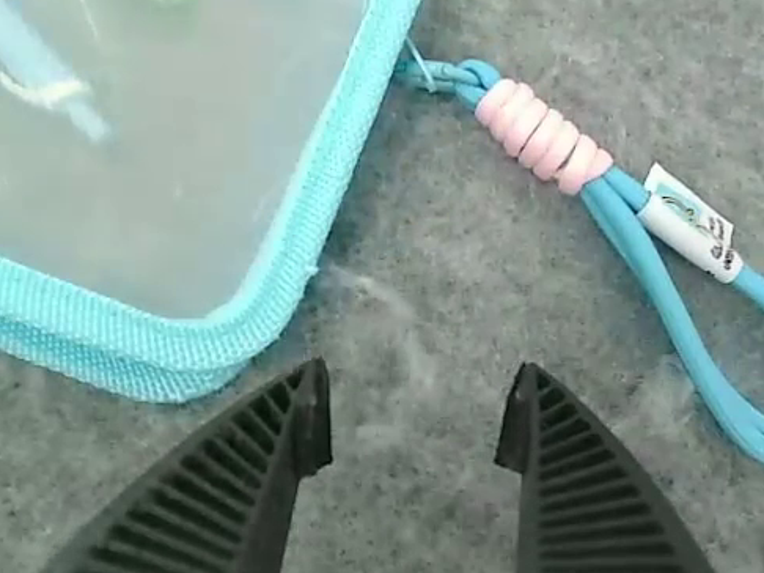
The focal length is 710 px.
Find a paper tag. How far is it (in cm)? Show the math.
Location: (676, 216)
Edge pixels: (651, 196), (741, 265)
Span in the image = √((741 − 651)² + (265 − 196)²) = 113 px
True span ≈ 2.9 cm
Distance = focal length × true span ÷ span in the image = 710 × 2.9 ÷ 113 = 18.2 cm
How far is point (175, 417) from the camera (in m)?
0.151
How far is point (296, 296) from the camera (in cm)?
15.2
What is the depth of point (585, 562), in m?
0.085
